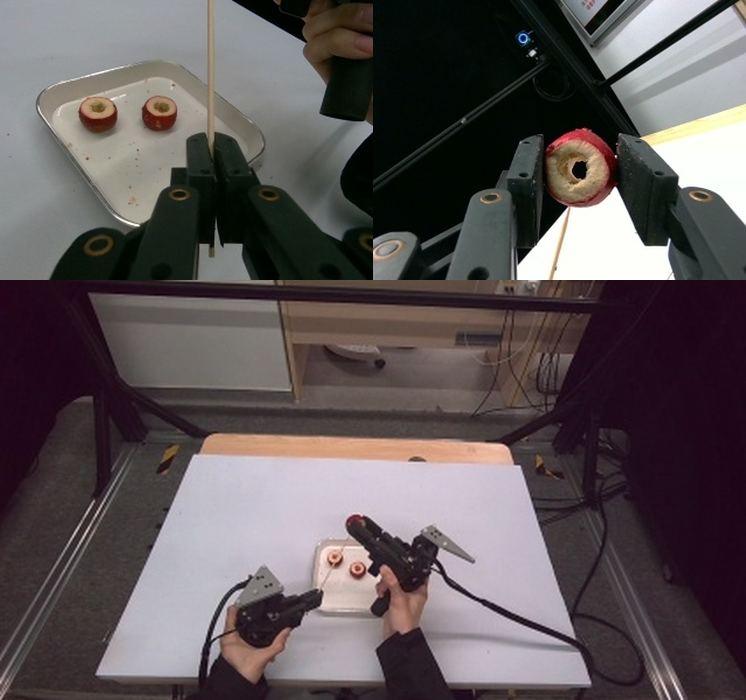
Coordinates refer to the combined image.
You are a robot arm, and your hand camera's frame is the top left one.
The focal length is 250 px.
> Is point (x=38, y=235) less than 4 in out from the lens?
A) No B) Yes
A) No
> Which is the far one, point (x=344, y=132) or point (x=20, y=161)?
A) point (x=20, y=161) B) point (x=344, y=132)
B) point (x=344, y=132)
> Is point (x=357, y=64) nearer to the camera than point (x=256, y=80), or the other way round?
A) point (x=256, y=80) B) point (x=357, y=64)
B) point (x=357, y=64)
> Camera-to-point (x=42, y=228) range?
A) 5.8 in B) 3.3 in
A) 5.8 in
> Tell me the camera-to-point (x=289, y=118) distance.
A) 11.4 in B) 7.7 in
A) 11.4 in
